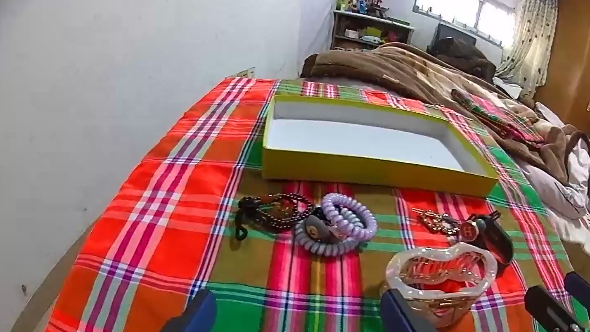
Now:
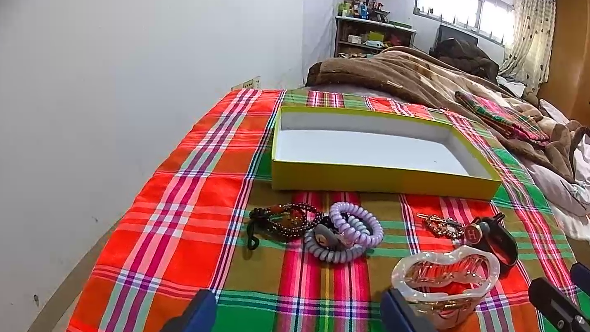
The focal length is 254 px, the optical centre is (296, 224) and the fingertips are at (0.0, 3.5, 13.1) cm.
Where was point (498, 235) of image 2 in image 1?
[493, 234]
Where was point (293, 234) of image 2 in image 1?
[283, 225]
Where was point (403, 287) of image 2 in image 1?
[397, 283]
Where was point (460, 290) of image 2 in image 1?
[456, 288]
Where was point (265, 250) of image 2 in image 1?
[253, 240]
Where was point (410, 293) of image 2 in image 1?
[405, 290]
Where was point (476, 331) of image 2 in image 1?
[471, 330]
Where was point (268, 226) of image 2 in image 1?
[258, 216]
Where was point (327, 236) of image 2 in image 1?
[319, 228]
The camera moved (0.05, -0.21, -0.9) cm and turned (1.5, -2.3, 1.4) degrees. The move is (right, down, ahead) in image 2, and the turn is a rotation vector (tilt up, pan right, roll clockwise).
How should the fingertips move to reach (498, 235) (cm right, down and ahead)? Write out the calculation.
Match in image 1: (493, 234)
Lens distortion: too large to triangulate
Estimated depth ≈ 20.8 cm
Right of the camera ≈ 21.5 cm
Down from the camera ≈ 1.2 cm
From the fingertips = (right, down, depth) − fingertips = (21.5, 1.2, 20.8) − (0.0, 3.5, 13.1) = (21.5, -2.3, 7.7) cm
Between the fingers? no
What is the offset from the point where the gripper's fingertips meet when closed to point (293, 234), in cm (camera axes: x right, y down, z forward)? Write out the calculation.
Match in image 1: (283, 225)
Lens distortion: small
Corrected for the turn = (283, 225) rotated by (-1.5, 2.3, -1.4) degrees = (293, 232)
Parallax in y = 232 − 234 = -2 px, too small to triangulate
Estimated depth ≈ 21.2 cm
Right of the camera = (x − centre x) × depth / focal length = (293 − 296) × 21.2 / 254 = -0.3 cm
Down from the camera = (y − centre y) × depth / focal length = (234 − 224) × 21.2 / 254 = 0.8 cm
From the fingertips = (right, down, depth) − fingertips = (-0.3, 0.8, 21.2) − (0.0, 3.5, 13.1) = (-0.3, -2.7, 8.1) cm
Between the fingers? no
